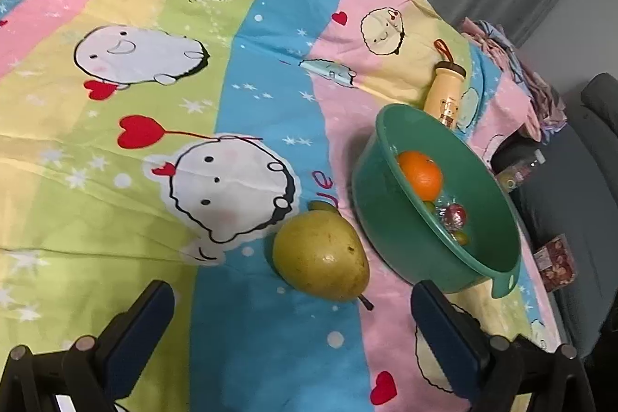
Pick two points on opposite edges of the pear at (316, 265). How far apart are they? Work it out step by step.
True size ≈ 5.1 cm
Edges: (293, 287), (355, 230)
Apparent size = √((355 − 293)² + (287 − 230)²) = 84 px
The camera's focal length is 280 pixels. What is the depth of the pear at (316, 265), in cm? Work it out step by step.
Distance = focal length × true size / apparent size = 280 × 5.1 / 84 = 17.0 cm
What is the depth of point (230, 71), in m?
0.31
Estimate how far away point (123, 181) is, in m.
0.17
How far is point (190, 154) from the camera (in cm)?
21.2
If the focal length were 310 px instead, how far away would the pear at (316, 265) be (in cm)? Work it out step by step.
Distance = focal length × true size / apparent size = 310 × 5.1 / 84 = 18.8 cm
